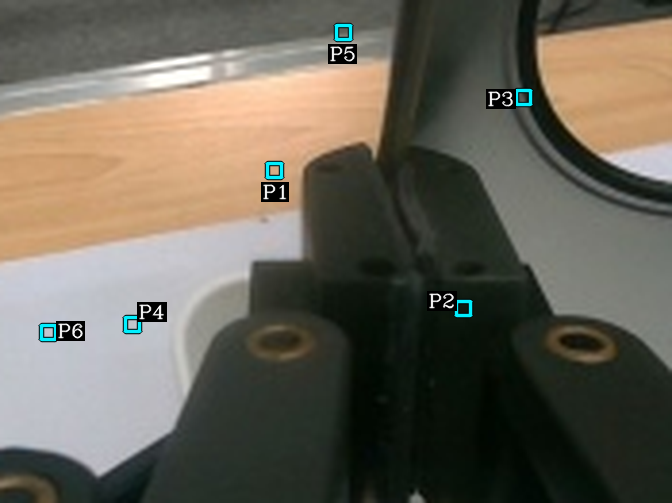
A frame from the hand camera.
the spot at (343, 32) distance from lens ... 140.4 cm.
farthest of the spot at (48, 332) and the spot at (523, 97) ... The spot at (48, 332).
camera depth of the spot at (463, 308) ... 8.6 cm.
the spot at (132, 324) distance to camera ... 31.9 cm.
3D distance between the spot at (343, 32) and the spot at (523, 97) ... 132.9 cm.
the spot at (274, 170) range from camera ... 39.7 cm.
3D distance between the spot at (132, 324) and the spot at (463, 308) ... 25.2 cm.
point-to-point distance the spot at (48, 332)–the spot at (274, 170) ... 13.4 cm.
